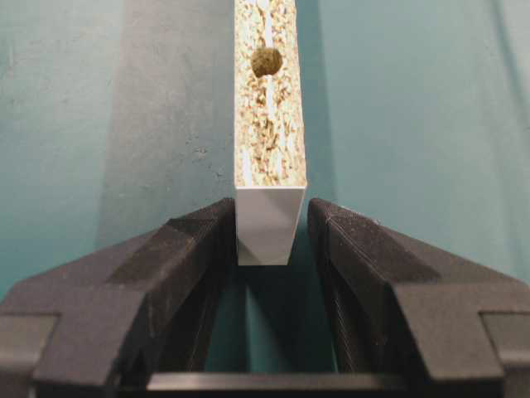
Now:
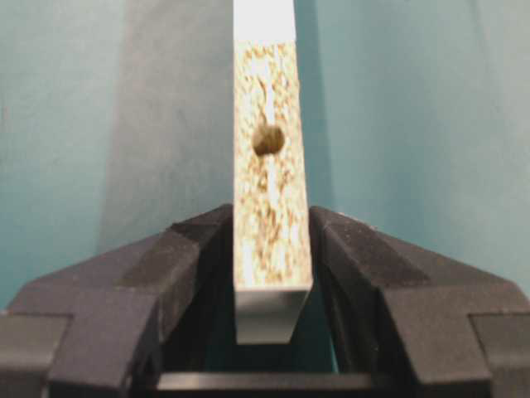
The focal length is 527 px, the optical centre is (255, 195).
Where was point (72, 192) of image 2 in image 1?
[82, 130]
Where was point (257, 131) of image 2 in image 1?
[256, 54]
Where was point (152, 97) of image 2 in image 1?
[158, 44]
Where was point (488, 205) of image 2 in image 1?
[478, 142]
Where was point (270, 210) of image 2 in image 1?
[268, 122]
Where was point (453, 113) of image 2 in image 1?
[446, 58]
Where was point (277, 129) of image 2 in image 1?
[275, 51]
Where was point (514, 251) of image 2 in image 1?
[503, 185]
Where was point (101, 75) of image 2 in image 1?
[109, 23]
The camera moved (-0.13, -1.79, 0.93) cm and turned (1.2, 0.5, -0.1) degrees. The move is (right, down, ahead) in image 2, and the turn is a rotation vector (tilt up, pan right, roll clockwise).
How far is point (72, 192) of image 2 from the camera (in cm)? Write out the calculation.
In image 1: (82, 130)
Lens distortion: small
Corrected for the turn = (82, 130) rotated by (-1.2, -0.5, 0.1) degrees = (77, 141)
Shift in y = 141 - 192 = -51 px
Pixels from centre = 141 - 195 = -54 px
Depth = (focal length * move down - pixels from centre * move ahead) / shift = (527 * (-1.79) - (-54) * 0.93) / (-51) = (-943.33 - (-50.22)) / (-51) = -893.11 / (-51) = 17.5 cm
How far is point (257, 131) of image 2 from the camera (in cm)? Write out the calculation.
In image 1: (256, 54)
Lens distortion: small
Corrected for the turn = (256, 54) rotated by (-1.2, -0.5, 0.1) degrees = (252, 66)
Shift in y = 66 - 131 = -65 px
Pixels from centre = 66 - 195 = -129 px
Depth = (focal length * move down - pixels from centre * move ahead) / shift = (527 * (-1.79) - (-129) * 0.93) / (-65) = (-943.33 - (-119.97)) / (-65) = -823.36 / (-65) = 12.7 cm
